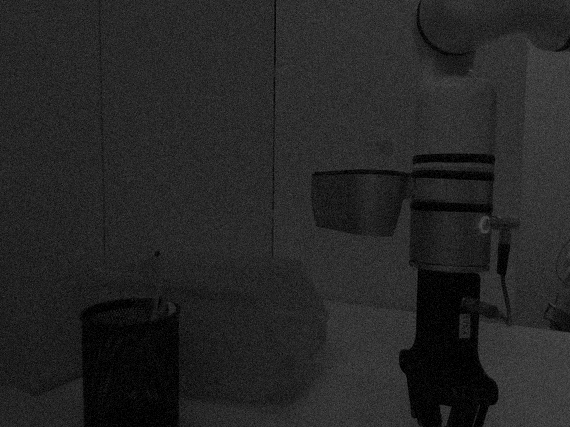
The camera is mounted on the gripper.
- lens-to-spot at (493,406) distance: 53.0 cm
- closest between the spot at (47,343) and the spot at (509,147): The spot at (47,343)
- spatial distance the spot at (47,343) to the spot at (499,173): 65.6 cm
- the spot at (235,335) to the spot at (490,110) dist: 29.6 cm
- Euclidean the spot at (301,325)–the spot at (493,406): 21.1 cm
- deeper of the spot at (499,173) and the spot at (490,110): The spot at (499,173)
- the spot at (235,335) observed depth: 51.4 cm
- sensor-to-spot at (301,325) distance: 61.7 cm
